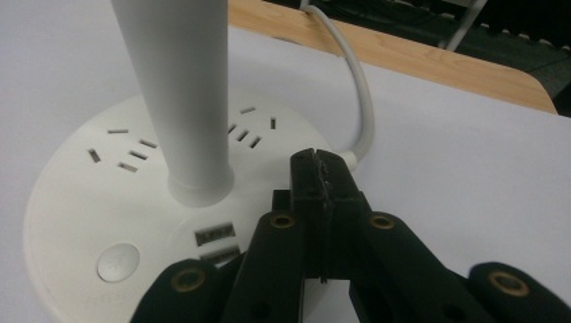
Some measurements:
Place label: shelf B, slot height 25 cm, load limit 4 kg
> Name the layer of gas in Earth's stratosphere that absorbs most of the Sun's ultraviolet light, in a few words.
The ozone layer
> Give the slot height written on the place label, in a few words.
25 cm
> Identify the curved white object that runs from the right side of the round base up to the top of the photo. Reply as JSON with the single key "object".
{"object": "cable"}
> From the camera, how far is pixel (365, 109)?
Roughly 7.5 inches.
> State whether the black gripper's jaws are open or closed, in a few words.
Closed
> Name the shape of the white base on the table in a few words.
Round, like a disc
